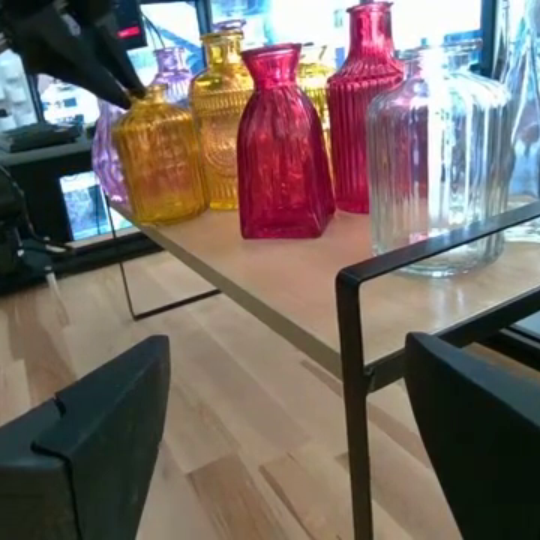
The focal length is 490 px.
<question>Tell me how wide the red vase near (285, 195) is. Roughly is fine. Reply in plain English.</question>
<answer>Maybe 5 cm.</answer>
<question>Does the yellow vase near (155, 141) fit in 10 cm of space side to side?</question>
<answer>Yes</answer>
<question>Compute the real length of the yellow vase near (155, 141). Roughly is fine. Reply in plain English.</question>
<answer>9 cm.</answer>
